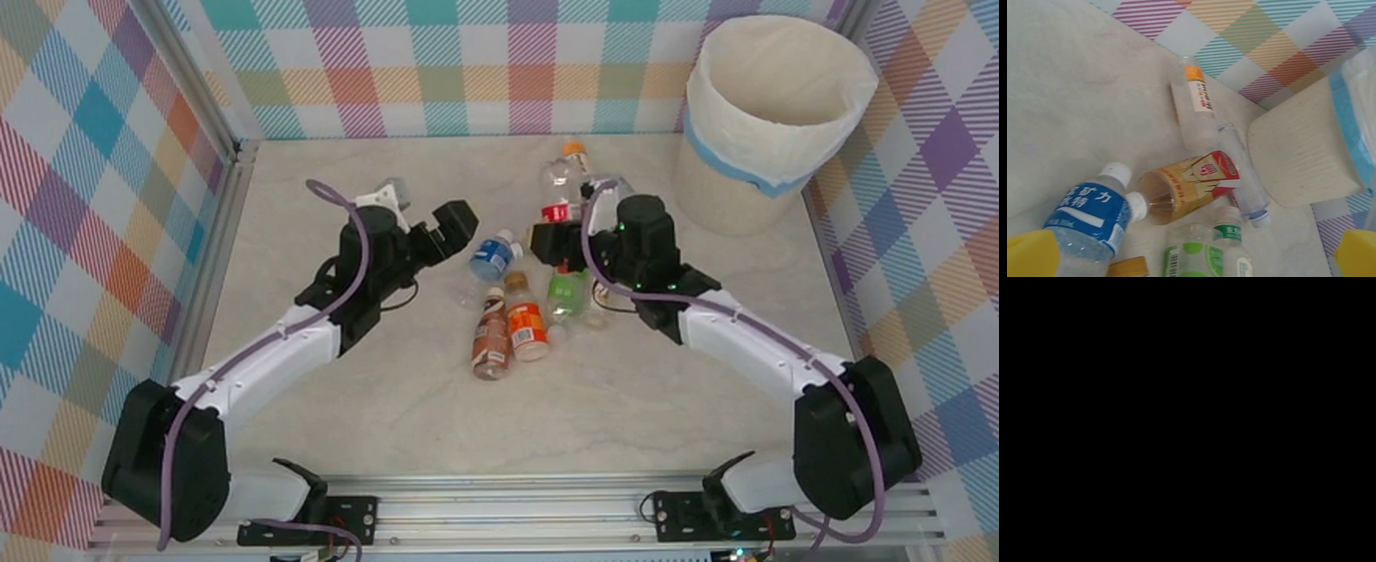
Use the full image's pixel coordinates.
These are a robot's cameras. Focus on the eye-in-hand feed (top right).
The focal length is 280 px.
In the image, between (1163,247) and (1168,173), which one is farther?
(1163,247)

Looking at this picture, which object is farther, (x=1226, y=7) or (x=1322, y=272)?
(x=1322, y=272)

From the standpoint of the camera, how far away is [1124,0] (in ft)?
1.466

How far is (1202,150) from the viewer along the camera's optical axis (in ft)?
1.381

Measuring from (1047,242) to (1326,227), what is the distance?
2.516 feet

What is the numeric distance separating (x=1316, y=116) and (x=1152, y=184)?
32.9 centimetres

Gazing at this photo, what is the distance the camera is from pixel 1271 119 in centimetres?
57.8

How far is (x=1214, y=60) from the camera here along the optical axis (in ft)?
1.929

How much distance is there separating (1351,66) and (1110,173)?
0.431 meters

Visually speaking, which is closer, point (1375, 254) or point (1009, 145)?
point (1375, 254)

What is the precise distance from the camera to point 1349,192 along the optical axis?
1.647 ft

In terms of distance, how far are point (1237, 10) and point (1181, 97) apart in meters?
0.190

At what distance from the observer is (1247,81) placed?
0.665 metres

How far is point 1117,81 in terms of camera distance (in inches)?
15.83

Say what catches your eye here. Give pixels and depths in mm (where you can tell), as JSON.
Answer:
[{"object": "green bottle", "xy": [1200, 275], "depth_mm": 295}, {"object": "blue-labelled bottle", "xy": [1089, 213], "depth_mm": 232}, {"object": "brown-and-red labelled bottle", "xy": [1186, 184], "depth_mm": 322}, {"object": "bin", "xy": [1307, 149], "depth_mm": 496}, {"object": "slim clear bottle", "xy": [1243, 174]}]

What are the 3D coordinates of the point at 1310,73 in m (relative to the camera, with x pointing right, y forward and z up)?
(0.287, 0.669, 0.155)

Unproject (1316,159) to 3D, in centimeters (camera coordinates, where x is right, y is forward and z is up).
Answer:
(22.0, 48.7, -3.6)

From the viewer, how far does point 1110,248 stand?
23.1cm
